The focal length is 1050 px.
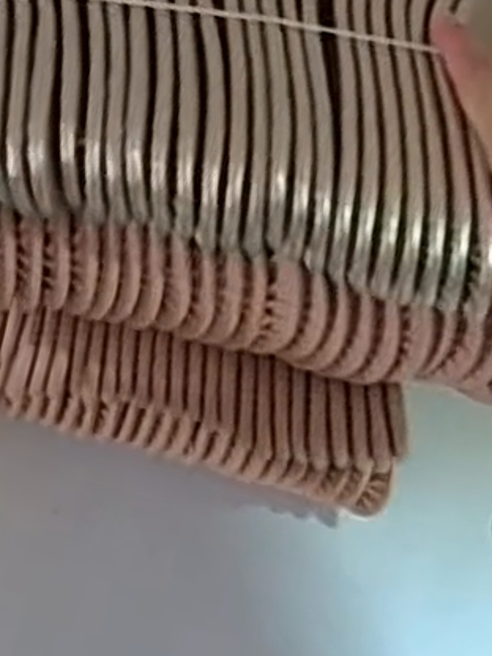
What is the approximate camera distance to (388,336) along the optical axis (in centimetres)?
47.5

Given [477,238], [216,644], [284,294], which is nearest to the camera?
[477,238]

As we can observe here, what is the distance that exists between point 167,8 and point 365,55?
0.287 ft

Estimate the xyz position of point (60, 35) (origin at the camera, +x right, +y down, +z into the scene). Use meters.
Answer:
(-0.078, -0.121, 0.448)

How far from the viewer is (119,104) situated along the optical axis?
1.409ft

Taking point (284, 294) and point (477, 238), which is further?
point (284, 294)

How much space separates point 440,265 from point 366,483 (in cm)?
18.7

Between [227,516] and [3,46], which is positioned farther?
[227,516]

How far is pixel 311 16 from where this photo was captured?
0.47 metres

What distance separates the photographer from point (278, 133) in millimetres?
432

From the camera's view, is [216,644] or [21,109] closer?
[21,109]

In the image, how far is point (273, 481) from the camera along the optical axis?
57.9 centimetres

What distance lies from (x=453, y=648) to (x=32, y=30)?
1.268 feet

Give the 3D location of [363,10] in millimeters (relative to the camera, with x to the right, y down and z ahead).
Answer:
(51, -139, 479)

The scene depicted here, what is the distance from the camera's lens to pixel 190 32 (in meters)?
0.46

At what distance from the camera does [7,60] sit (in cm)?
43.6

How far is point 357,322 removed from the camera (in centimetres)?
47.2

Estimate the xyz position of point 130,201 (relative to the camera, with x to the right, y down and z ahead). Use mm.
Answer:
(-47, -51, 432)

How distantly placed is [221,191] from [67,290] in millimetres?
95

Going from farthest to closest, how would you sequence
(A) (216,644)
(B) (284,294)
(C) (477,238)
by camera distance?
(A) (216,644)
(B) (284,294)
(C) (477,238)

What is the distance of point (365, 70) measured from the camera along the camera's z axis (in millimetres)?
462

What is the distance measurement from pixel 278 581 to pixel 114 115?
0.28 m

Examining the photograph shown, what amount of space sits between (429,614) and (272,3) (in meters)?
0.33
